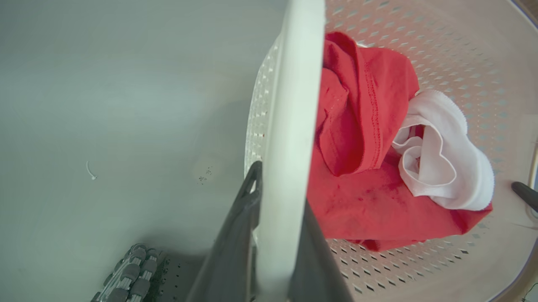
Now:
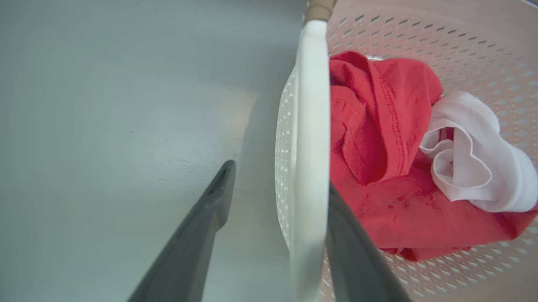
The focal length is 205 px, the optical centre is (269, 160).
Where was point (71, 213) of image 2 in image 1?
[100, 24]
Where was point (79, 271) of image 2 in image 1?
[102, 63]
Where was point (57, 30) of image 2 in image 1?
out of view
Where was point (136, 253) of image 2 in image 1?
[142, 60]
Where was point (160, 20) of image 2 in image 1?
out of view
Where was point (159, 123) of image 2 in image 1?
out of view
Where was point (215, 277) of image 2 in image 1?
[192, 88]
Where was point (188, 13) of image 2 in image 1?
out of view
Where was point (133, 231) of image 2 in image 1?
[141, 45]
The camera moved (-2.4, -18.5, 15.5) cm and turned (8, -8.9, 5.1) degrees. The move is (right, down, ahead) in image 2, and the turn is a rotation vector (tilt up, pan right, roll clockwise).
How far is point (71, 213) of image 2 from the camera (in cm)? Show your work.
Match in image 1: (100, 24)
Lens distortion: too large to triangulate
Estimated depth ≈ 18.4 cm
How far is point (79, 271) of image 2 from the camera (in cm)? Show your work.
Match in image 1: (102, 63)
Lens distortion: too large to triangulate
Estimated depth ≈ 18.4 cm
